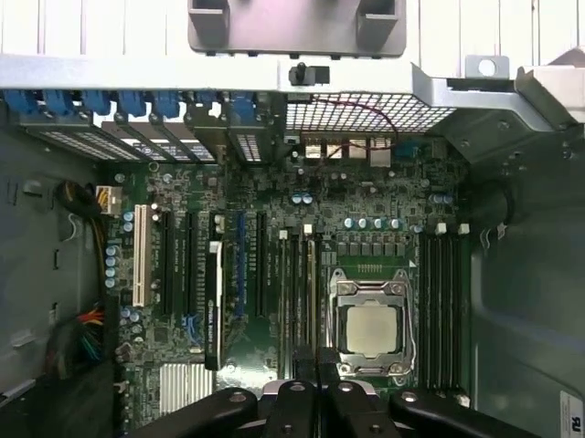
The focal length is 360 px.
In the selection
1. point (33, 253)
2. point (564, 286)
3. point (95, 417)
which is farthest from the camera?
point (95, 417)

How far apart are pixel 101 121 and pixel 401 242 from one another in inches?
9.81

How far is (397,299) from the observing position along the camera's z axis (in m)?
0.314

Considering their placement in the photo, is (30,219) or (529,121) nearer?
(529,121)

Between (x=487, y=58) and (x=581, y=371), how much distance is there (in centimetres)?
18.0

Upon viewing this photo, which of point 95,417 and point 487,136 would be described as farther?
point 95,417

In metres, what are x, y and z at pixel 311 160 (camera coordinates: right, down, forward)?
(0.017, -0.056, 0.313)

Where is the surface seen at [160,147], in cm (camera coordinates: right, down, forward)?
(-9.6, -5.7, 26.6)

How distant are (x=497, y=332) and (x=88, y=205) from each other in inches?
13.02

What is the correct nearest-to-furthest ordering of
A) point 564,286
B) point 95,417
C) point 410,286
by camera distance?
point 564,286 → point 95,417 → point 410,286

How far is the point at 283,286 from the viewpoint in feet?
1.039

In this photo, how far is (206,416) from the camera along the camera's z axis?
9.2 centimetres

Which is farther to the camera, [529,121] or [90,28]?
[90,28]

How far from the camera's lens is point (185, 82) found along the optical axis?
0.557 feet

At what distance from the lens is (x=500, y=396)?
28.0 centimetres

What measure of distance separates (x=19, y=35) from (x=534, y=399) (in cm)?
52.2

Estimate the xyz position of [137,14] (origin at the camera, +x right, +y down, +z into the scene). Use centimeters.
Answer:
(-14.7, -20.1, 34.2)

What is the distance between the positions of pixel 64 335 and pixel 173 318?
0.085m

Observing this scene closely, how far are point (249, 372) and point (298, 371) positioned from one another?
202 mm

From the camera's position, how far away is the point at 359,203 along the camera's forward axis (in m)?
0.323

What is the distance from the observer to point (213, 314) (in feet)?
0.811

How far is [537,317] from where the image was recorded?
23.6 cm

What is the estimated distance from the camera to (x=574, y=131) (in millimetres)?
185
